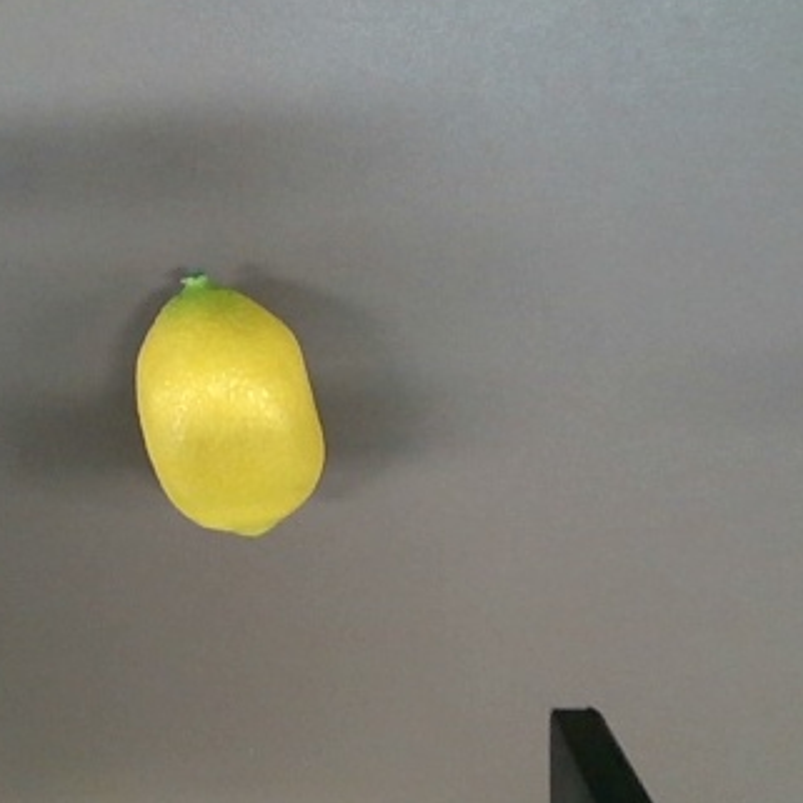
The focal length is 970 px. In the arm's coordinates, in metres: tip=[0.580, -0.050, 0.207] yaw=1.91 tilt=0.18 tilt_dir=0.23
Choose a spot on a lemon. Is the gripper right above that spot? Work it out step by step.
Lemon: pixel (233, 436)
Going straight down, the gripper lands at: (302, 407)
Error right in the picture ≈ -0.021 m
Error up in the picture ≈ -0.005 m
Picture right, in the arm's axes = (cos(yaw), sin(yaw)) = (cos(1.91), sin(1.91)) = (-0.333, 0.943)
Picture up, in the arm's axes = (-sin(yaw), cos(yaw)) = (-0.943, -0.333)
Move = error right × picture right + error up × picture up = -0.021 × (-0.333, 0.943) + (-0.005) × (-0.943, -0.333) = (0.012, -0.018) m
Goal = tip + move = (0.580, -0.050) + (0.012, -0.018) = (0.592, -0.068) m
Distance to move = √(0.012² + (-0.018)²) = 0.022 m
Lined up (within 0.02 m)? 0.022 ≥ 0.02, so no
